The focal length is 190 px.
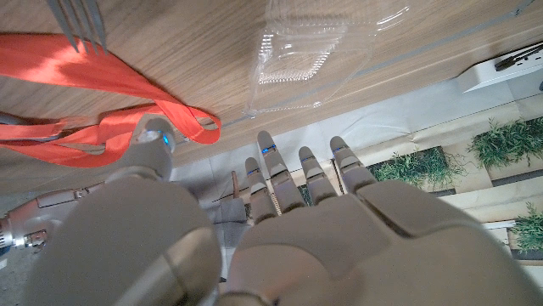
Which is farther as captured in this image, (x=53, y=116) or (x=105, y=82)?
(x=53, y=116)

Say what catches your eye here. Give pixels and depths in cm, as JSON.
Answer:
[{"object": "container", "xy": [314, 51], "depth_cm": 23.6}]

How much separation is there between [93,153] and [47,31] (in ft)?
1.129

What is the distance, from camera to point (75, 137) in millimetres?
293

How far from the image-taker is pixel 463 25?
27.2 cm

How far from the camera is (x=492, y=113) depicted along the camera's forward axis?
50.5 cm

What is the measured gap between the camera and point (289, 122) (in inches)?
21.99

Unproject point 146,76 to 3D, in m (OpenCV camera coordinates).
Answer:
(-0.139, -0.086, 0.214)

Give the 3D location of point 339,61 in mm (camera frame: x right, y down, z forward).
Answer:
(94, -119, 251)

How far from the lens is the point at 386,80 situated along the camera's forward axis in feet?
1.346

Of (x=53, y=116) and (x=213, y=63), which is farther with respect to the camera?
(x=53, y=116)

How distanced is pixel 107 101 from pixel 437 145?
0.737m

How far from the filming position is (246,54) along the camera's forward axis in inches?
8.64

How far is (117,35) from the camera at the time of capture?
0.157 metres

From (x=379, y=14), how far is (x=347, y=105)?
1.259 feet

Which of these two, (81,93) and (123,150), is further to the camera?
(123,150)

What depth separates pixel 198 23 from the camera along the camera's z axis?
0.539ft

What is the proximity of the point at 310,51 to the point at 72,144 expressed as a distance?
0.433m
